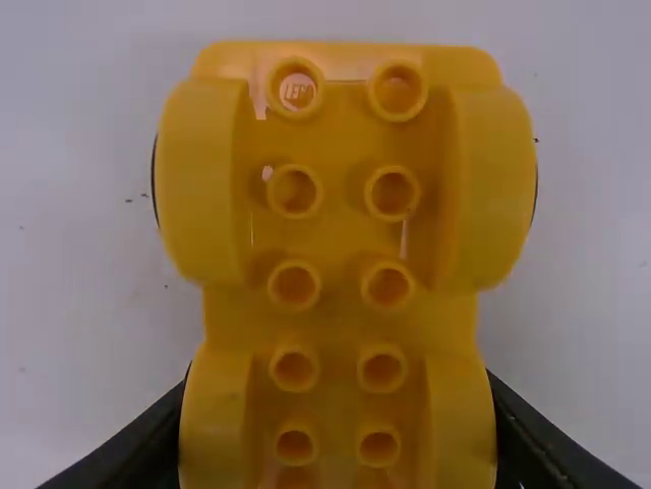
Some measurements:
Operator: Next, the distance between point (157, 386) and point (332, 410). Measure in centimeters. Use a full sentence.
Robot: Measured in 3D, the distance from point (157, 386) to point (332, 410) is 6.0 centimeters.
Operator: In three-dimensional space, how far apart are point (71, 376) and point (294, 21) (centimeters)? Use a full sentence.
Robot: Measured in 3D, the distance from point (71, 376) to point (294, 21) is 11.3 centimeters.
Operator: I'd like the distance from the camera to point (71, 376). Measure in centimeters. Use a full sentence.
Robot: The distance from the camera to point (71, 376) is 11.5 centimeters.
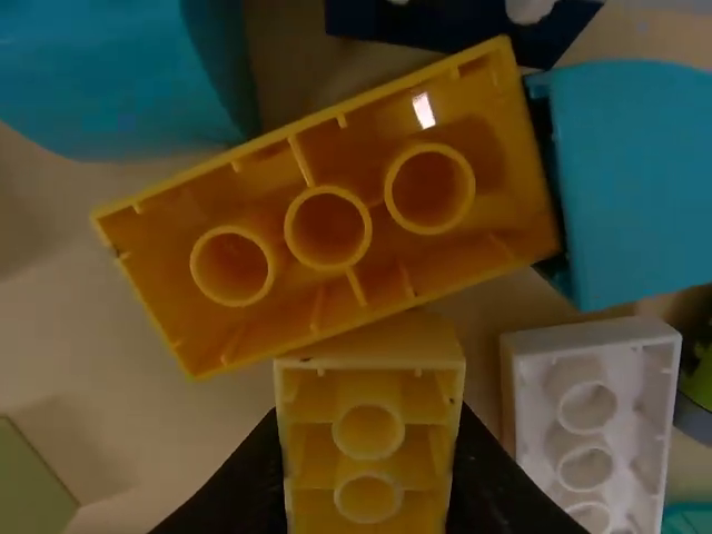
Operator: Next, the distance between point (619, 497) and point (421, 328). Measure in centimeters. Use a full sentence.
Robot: Measured in 3D, the distance from point (619, 497) to point (421, 328) is 6.7 centimeters.
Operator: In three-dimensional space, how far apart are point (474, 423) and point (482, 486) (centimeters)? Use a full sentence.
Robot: Measured in 3D, the distance from point (474, 423) to point (482, 486) is 1.9 centimeters.
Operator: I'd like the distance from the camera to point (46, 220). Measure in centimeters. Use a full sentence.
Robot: The distance from the camera to point (46, 220) is 9.5 centimeters.
